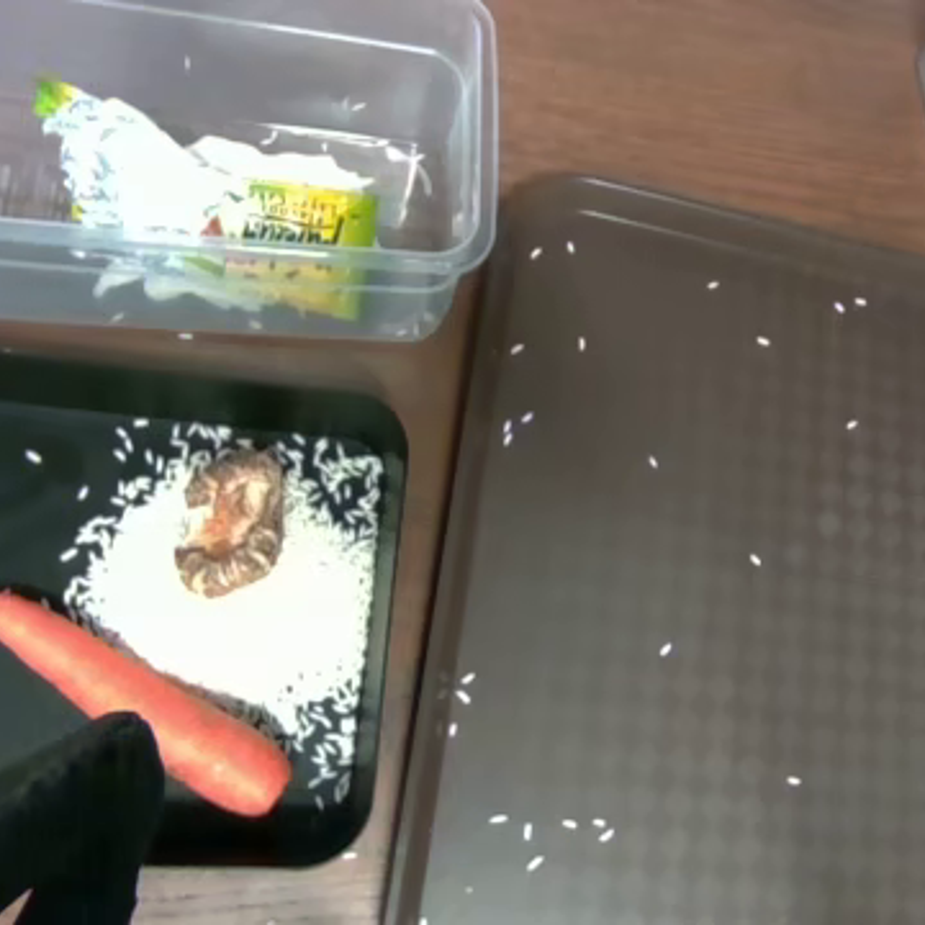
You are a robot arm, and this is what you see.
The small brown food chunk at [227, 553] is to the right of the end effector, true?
no
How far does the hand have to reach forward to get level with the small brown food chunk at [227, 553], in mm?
215
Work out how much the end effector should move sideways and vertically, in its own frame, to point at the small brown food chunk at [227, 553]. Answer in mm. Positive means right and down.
[-134, 108]
